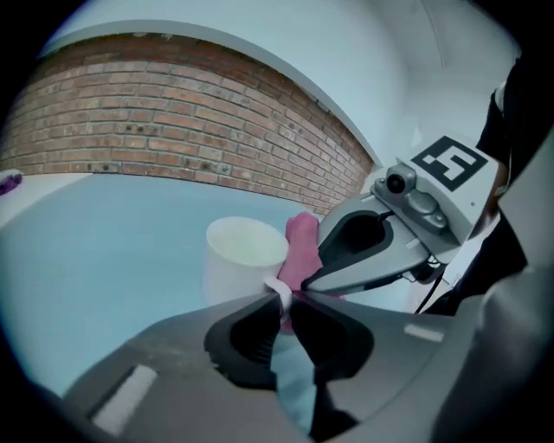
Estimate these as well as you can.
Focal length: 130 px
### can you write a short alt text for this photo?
a wrist-camera view of gripper jaws at a white cup, with a second gripper and something pink beside it.

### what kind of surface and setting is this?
a light blue tabletop in a room with a brick wall behind it.

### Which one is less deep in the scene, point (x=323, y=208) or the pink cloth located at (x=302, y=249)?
Of point (x=323, y=208) and the pink cloth located at (x=302, y=249), the shallower in depth is the pink cloth located at (x=302, y=249).

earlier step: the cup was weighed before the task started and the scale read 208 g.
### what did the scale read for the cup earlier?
208 g

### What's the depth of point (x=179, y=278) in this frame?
The distance from the camera to point (x=179, y=278) comes out to 0.145 m.

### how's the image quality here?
it's a bit soft and low-res, with fisheye distortion and dark corners.

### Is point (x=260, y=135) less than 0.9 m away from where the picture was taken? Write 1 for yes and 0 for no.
1

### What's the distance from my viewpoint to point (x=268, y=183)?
Along the camera's viewing axis, point (x=268, y=183) is 0.745 m out.

